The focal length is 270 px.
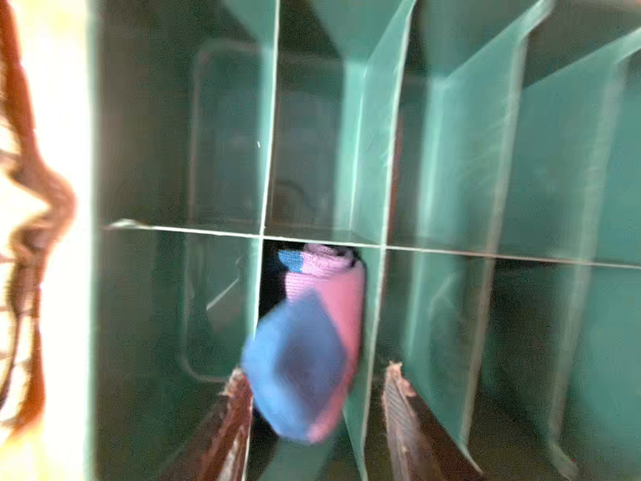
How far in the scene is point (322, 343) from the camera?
0.13m

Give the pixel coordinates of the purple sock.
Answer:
(305, 333)

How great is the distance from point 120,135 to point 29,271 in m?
0.13

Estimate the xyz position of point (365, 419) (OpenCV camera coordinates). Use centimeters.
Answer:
(2.4, 8.8, 14.5)

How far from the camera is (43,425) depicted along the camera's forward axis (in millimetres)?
186

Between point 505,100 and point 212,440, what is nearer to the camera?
point 212,440

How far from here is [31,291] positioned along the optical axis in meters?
0.17

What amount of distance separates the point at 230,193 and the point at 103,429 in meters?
0.13

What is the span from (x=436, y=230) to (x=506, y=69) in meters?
0.10

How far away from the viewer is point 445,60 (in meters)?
0.17

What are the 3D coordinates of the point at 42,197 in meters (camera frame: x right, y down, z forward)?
(-0.164, -0.024, 0.157)

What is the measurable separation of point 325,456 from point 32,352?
0.20 metres

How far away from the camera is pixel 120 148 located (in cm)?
11.1

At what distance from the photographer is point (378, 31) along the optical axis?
0.15 meters

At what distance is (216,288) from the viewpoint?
19.2cm

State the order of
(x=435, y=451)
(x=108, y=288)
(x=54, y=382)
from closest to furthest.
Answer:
(x=435, y=451) < (x=108, y=288) < (x=54, y=382)

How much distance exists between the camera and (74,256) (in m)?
0.18

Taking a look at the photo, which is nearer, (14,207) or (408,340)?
(14,207)
